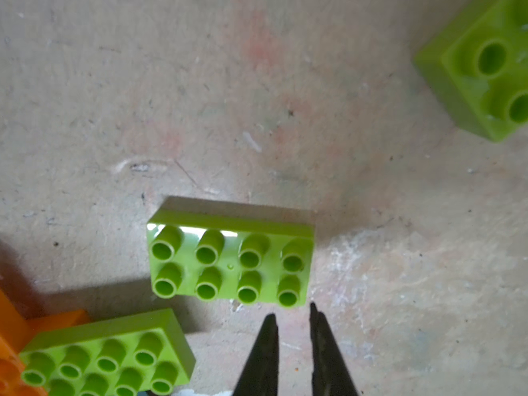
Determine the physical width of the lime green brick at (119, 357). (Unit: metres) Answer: 0.033
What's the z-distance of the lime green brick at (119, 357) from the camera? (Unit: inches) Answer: 4.3
